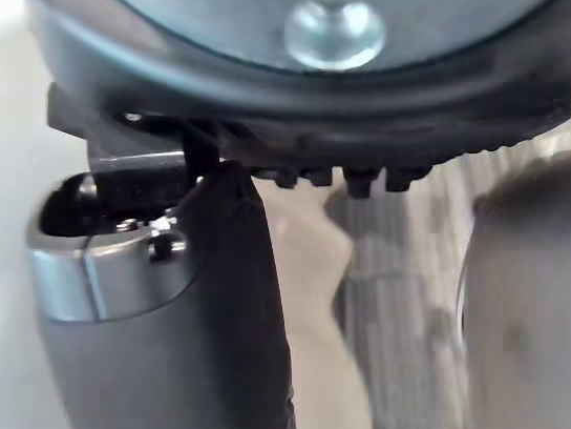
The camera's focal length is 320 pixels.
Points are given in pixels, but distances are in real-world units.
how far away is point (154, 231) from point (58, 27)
0.035 m
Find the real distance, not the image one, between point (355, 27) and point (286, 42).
0.010 m
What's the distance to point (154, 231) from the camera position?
0.049 m
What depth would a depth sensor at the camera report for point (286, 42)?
0.047 m
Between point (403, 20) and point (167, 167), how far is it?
0.045 m
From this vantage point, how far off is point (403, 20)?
0.044 m
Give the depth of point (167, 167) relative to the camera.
0.057 m
